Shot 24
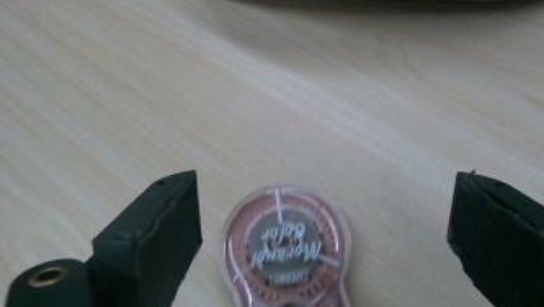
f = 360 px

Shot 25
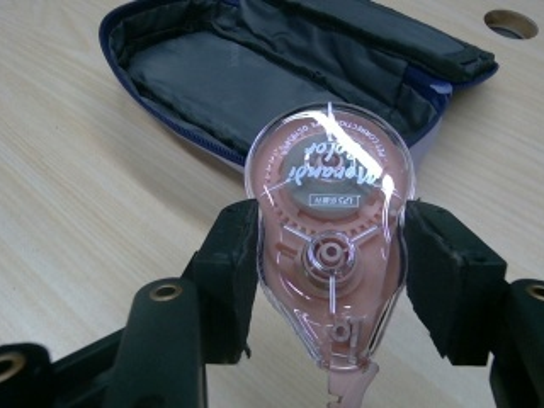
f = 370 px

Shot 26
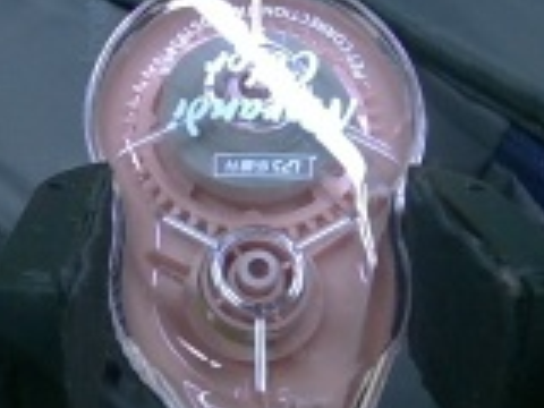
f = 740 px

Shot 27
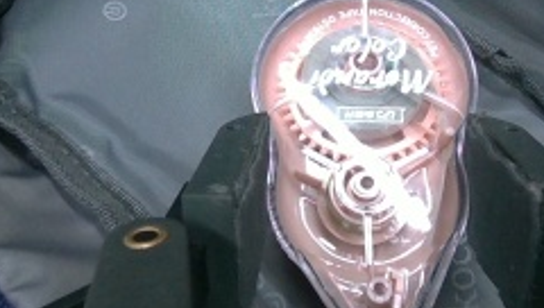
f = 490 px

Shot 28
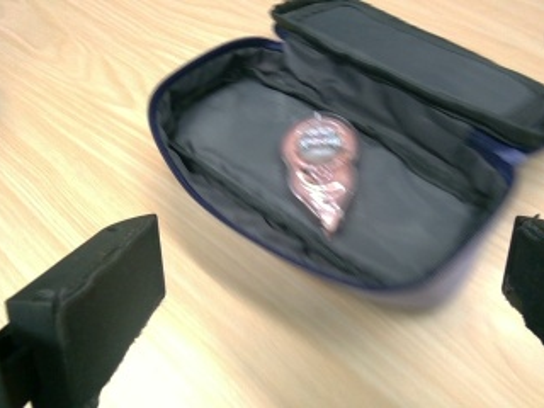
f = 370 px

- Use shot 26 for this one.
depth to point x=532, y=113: 193 mm
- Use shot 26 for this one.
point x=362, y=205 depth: 94 mm
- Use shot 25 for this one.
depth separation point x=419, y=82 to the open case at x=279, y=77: 47 mm
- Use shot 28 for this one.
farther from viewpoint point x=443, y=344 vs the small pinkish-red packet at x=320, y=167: The small pinkish-red packet at x=320, y=167
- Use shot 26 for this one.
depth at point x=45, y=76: 224 mm
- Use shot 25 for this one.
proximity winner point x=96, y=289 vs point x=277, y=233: Point x=277, y=233
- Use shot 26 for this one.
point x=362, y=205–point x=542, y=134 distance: 116 mm
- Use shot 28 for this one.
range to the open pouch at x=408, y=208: 222 mm
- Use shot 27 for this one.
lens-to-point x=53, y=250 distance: 107 mm
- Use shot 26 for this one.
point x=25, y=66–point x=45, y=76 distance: 8 mm
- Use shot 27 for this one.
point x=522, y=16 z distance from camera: 121 mm
